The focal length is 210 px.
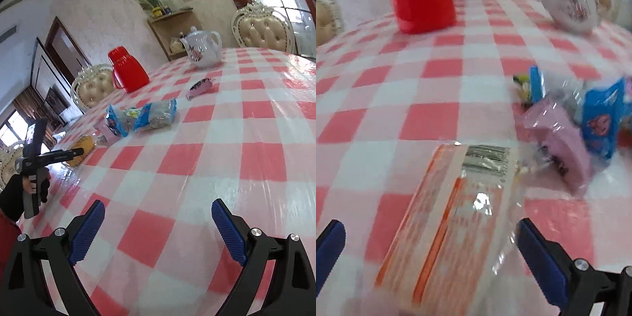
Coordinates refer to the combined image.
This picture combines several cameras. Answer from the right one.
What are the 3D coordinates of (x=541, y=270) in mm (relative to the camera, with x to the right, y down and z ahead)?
(32, 48, 79)

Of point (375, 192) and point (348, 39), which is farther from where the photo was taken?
point (348, 39)

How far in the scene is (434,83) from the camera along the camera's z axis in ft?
0.761

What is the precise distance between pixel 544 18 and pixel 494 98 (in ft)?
1.340

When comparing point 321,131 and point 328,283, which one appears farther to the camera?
point 321,131

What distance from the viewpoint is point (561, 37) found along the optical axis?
344 millimetres

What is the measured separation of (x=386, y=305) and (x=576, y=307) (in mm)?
107

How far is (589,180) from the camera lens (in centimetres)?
15.1

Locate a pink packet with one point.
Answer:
(563, 147)

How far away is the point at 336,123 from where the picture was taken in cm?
19.7

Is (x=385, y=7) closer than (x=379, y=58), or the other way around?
(x=379, y=58)

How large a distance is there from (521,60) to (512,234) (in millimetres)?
236

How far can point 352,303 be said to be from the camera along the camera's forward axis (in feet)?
0.303

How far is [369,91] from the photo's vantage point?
0.233 meters

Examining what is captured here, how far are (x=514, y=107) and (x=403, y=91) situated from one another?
127 mm

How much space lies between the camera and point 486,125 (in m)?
0.187

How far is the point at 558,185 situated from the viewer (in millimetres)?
149

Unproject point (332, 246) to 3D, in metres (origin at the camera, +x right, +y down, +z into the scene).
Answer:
(-0.065, 0.043, 0.075)

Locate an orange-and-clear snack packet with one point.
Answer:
(449, 232)
